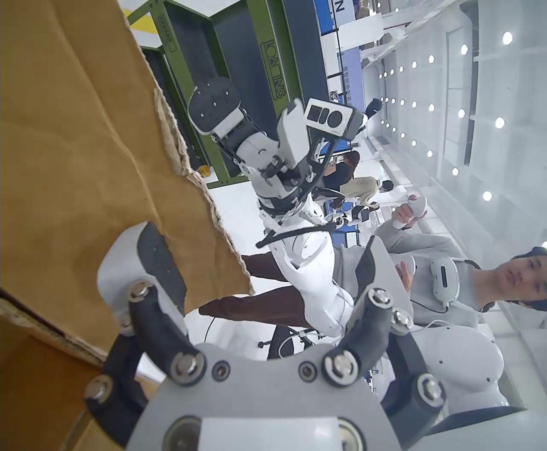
(1) camera to the surface at 249,29 distance pls
No need to be exact. Don't use digits.
Solution: thirty-three inches
(2) camera to the surface at 280,6 distance pls
No need to be exact. Don't use digits.
Solution: twenty-nine inches
(3) camera to the surface at 478,194 distance pls
No need to be exact. Don't use digits.
Solution: one hundred seventy inches
(4) camera to the surface at 301,18 distance pls
No need to be exact. Don't use digits.
Solution: thirty-three inches
(5) camera to the surface at 229,42 distance pls
No need to be exact. Don't use digits.
Solution: thirty-five inches
(6) camera to the surface at 463,202 distance pls
No need to be exact. Don't use digits.
Solution: one hundred eighty-eight inches
(7) From this vantage point, how far off is the surface at 219,333? No need to be exact. Don't use digits.
Solution: sixty-three inches
